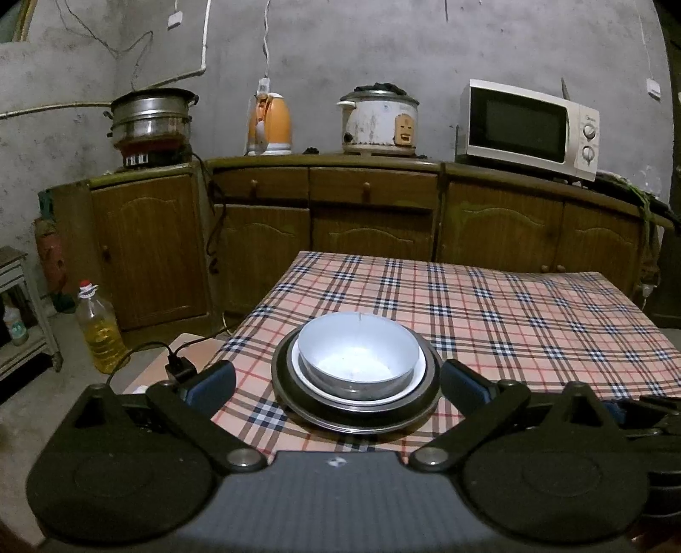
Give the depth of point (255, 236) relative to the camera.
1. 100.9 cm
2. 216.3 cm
1.
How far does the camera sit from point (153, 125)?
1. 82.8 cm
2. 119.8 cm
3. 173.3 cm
1.
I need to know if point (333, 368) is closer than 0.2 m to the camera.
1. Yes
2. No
2.
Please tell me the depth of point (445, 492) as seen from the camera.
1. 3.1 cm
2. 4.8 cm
2.
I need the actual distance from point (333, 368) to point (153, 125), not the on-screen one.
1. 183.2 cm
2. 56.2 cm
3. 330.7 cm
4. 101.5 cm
4.
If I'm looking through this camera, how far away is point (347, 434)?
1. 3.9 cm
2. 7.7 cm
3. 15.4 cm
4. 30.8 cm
4.
